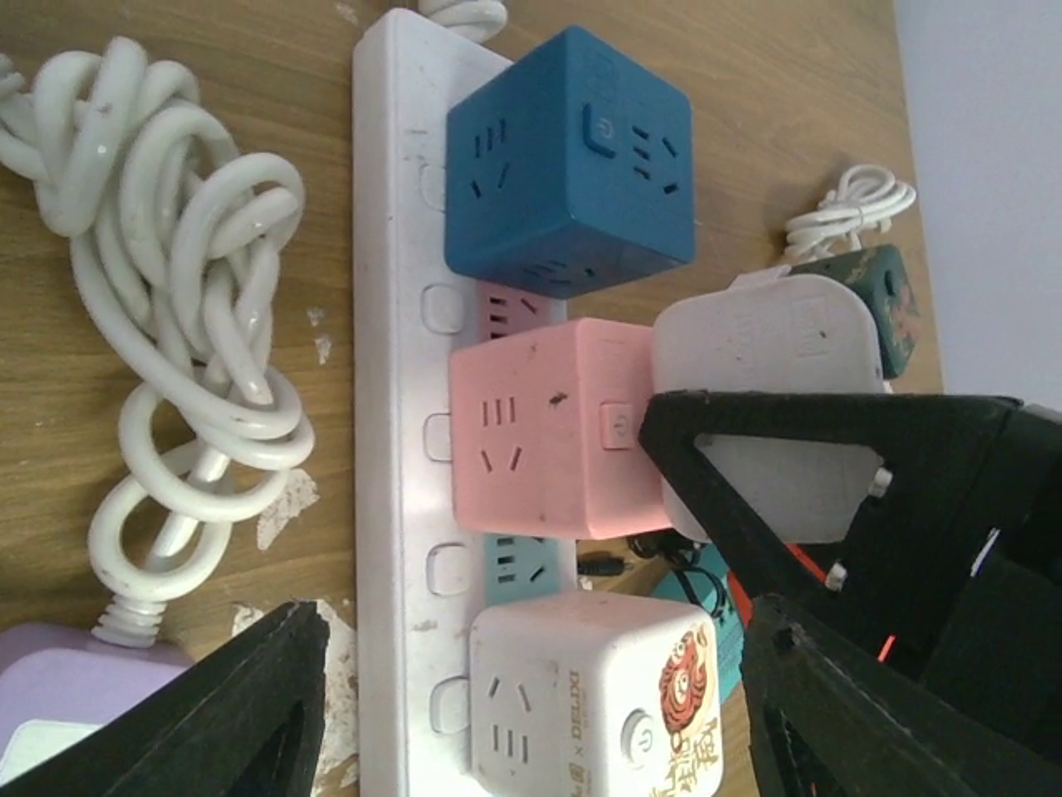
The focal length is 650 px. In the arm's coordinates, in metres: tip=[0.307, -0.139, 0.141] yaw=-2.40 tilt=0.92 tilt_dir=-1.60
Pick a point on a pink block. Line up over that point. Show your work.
Pink block: pixel (548, 399)
Going straight down, the gripper lands at: (231, 577)
Offset right in the image: about 0.053 m
Offset up in the image: about 0.048 m
Image right, in the arm's axes = (cos(yaw), sin(yaw)) = (cos(-2.40), sin(-2.40)) = (-0.737, -0.675)
Image up, in the arm's axes = (-sin(yaw), cos(yaw)) = (0.675, -0.737)
Move = offset right * image right + offset up * image up = 0.053 * (-0.737, -0.675) + 0.048 * (0.675, -0.737) = (-0.007, -0.071) m
New position = tip + move = (0.307, -0.139) + (-0.007, -0.071) = (0.300, -0.210) m
Distance to move = sqrt((-0.007)^2 + (-0.071)^2) = 0.071 m
Already lined up (within 0.02 m)? 0.071 >= 0.02, so no
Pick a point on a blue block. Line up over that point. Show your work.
Blue block: pixel (569, 153)
Going straight down, the gripper lands at: (231, 577)
Offset right in the image: about 0.050 m
Offset up in the image: about 0.113 m
Image right, in the arm's axes = (cos(yaw), sin(yaw)) = (cos(-2.40), sin(-2.40)) = (-0.737, -0.675)
Image up, in the arm's axes = (-sin(yaw), cos(yaw)) = (0.675, -0.737)
Move = offset right * image right + offset up * image up = 0.050 * (-0.737, -0.675) + 0.113 * (0.675, -0.737) = (0.039, -0.117) m
New position = tip + move = (0.307, -0.139) + (0.039, -0.117) = (0.346, -0.256) m
Distance to move = sqrt(0.039^2 + (-0.117)^2) = 0.123 m
Already lined up (within 0.02 m)? 0.123 >= 0.02, so no
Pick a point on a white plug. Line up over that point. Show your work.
White plug: pixel (594, 684)
Going straight down, the gripper lands at: (231, 577)
Offset right in the image: about 0.062 m
Offset up in the image: about -0.026 m
Image right, in the arm's axes = (cos(yaw), sin(yaw)) = (cos(-2.40), sin(-2.40)) = (-0.737, -0.675)
Image up, in the arm's axes = (-sin(yaw), cos(yaw)) = (0.675, -0.737)
Move = offset right * image right + offset up * image up = 0.062 * (-0.737, -0.675) + (-0.026) * (0.675, -0.737) = (-0.063, -0.023) m
New position = tip + move = (0.307, -0.139) + (-0.063, -0.023) = (0.244, -0.162) m
Distance to move = sqrt((-0.063)^2 + (-0.023)^2) = 0.067 m
Already lined up (within 0.02 m)? 0.067 >= 0.02, so no
